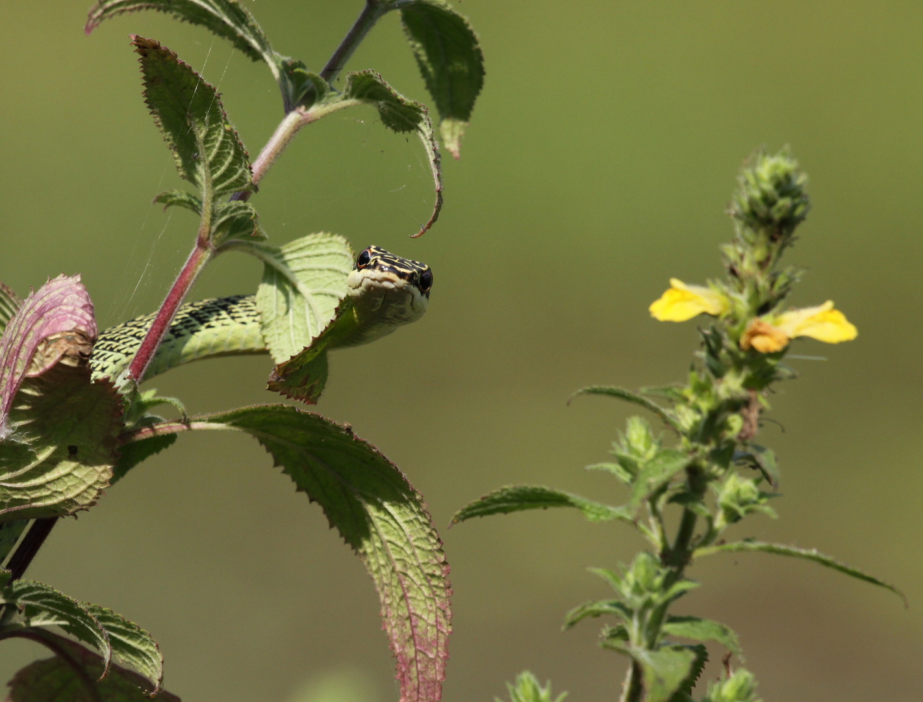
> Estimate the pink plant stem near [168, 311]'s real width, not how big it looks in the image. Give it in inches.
around 0.2 inches
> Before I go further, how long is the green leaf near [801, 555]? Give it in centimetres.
around 5.1 centimetres
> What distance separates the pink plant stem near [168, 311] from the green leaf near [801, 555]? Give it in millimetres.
around 206 millimetres
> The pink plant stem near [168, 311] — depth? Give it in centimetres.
around 40.1 centimetres
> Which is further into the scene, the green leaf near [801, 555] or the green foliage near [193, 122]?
the green foliage
